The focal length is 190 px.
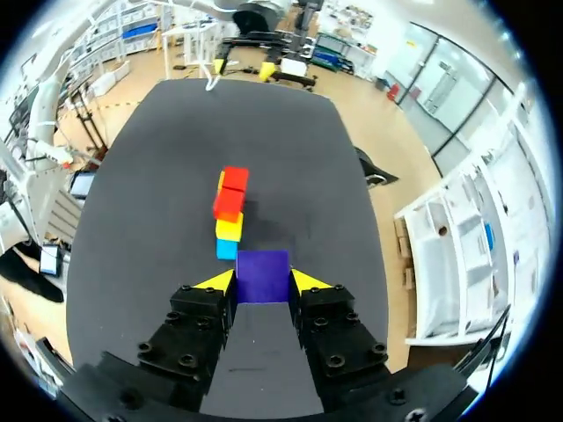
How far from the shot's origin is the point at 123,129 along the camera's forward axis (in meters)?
0.37

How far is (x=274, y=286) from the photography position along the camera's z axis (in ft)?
0.37

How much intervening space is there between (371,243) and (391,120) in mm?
3177

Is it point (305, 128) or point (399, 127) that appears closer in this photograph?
point (305, 128)

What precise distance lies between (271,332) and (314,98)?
0.72 m

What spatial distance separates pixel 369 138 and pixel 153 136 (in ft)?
7.50

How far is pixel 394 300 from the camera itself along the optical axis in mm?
1074

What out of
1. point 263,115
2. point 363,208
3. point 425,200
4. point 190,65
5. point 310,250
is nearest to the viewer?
point 310,250

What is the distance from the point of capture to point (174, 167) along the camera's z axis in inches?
13.71

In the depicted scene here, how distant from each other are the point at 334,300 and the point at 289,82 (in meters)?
2.87

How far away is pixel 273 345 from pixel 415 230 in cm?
149.3

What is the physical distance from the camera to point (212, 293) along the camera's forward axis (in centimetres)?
8.9

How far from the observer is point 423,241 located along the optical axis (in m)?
1.10

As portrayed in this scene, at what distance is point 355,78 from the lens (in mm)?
3091

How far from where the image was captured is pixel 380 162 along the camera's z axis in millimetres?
1797

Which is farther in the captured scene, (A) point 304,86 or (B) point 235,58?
(B) point 235,58

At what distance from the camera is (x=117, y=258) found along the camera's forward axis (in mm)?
241

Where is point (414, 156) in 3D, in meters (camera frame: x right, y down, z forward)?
(2.193, -0.745, 2.115)

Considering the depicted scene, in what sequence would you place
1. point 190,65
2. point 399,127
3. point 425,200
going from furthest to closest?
point 399,127
point 190,65
point 425,200

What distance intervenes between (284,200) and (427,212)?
1340 mm

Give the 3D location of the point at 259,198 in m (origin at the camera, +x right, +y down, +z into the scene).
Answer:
(-0.019, -0.013, 0.351)

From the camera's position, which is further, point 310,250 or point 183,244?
point 310,250

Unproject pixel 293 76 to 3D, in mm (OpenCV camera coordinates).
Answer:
(288, -1576, 1878)
